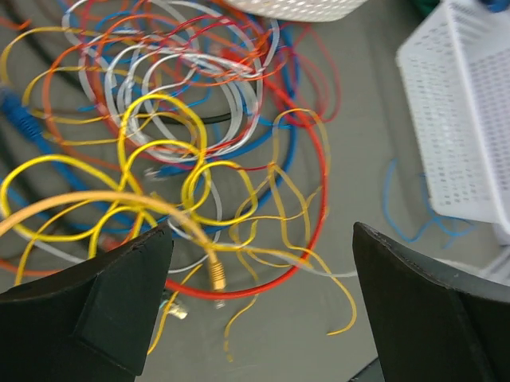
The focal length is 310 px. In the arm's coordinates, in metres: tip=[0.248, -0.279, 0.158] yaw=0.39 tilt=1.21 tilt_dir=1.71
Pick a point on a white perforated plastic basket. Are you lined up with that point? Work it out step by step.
White perforated plastic basket: pixel (454, 60)
Where the gripper would land if lowered vertically: (172, 250)
Offset right in the picture: about 0.318 m
Offset up in the picture: about 0.251 m
Picture right, in the arm's axes = (cos(yaw), sin(yaw)) = (cos(0.39), sin(0.39)) = (0.925, 0.380)
Picture up, in the arm's axes = (-sin(yaw), cos(yaw)) = (-0.380, 0.925)
Move = offset right * picture right + offset up * picture up = 0.318 * (0.925, 0.380) + 0.251 * (-0.380, 0.925) = (0.199, 0.353) m
Target = tip + move = (0.248, -0.279) + (0.199, 0.353) = (0.447, 0.074) m
Length of the move = sqrt(0.199^2 + 0.353^2) = 0.405 m
Lined up (within 0.02 m)? 0.405 >= 0.02, so no
